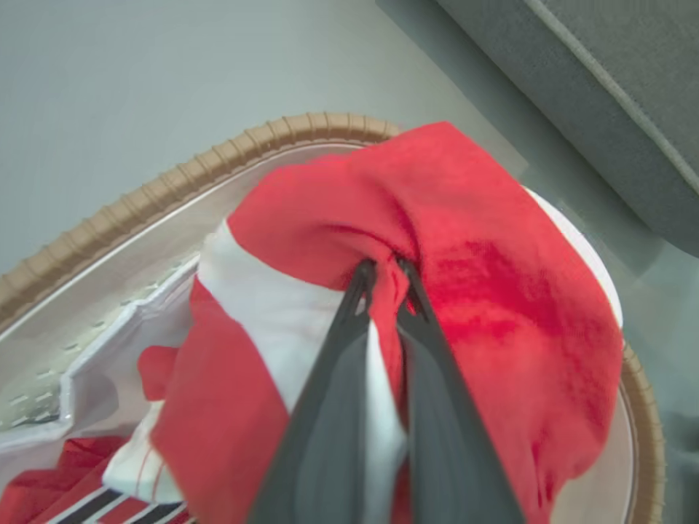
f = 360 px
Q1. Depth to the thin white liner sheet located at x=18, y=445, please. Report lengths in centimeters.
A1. 13.3 centimeters.

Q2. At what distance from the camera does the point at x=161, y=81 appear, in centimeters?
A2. 28.6 centimeters.

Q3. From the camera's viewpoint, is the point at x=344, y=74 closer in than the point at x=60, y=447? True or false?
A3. False.

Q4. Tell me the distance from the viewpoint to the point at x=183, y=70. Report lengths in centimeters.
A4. 29.2 centimeters.

